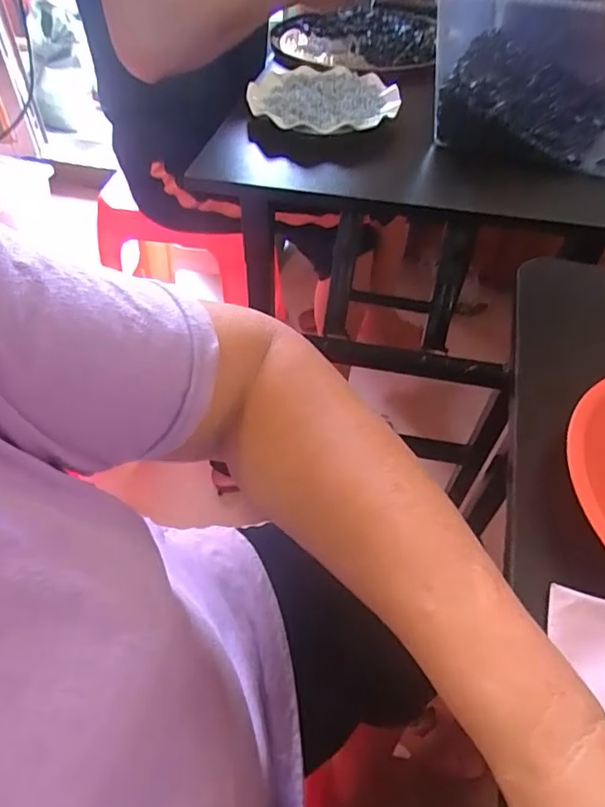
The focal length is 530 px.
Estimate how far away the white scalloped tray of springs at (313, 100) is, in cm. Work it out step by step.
Opposite edges: (246, 100), (401, 100)
Actual size: about 19.4 cm
Size in the image = 401 - 246 = 155 px
Distance = focal length * actual size / size in the image = 530 * 19.4 / 155 = 66.3 cm
